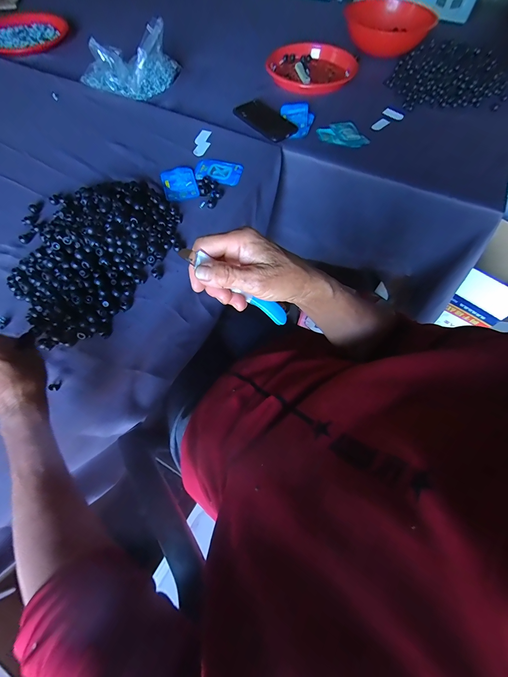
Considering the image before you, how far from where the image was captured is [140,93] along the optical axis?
70.0 centimetres

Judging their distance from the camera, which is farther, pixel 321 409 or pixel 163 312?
pixel 163 312

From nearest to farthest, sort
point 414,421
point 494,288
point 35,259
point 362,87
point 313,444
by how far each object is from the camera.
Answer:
point 414,421, point 313,444, point 35,259, point 362,87, point 494,288

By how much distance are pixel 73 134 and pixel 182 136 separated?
0.778 ft

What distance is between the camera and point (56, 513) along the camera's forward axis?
0.26m

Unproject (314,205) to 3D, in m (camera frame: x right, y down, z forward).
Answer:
(0.153, -0.334, 0.707)

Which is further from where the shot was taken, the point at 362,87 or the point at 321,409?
the point at 362,87

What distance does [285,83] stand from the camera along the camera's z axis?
73.6 centimetres

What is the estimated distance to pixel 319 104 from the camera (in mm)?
687

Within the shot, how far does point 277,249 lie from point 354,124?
0.65 metres

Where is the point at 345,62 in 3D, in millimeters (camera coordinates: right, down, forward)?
(254, -766, 782)

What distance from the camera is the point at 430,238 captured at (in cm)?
65.7

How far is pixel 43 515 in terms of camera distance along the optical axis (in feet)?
0.84

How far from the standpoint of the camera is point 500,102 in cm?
72.9

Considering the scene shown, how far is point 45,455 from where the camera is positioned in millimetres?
284

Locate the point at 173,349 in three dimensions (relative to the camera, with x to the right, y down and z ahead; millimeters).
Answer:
(-146, 20, 513)

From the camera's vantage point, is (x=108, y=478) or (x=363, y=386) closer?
(x=363, y=386)

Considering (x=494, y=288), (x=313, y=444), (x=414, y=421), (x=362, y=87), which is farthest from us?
(x=494, y=288)

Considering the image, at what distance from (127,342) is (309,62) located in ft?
3.11

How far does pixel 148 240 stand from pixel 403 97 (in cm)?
76.8

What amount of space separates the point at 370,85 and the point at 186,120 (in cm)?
47.9

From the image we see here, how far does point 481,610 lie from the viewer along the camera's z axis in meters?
0.11

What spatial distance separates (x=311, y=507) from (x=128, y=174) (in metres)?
0.65
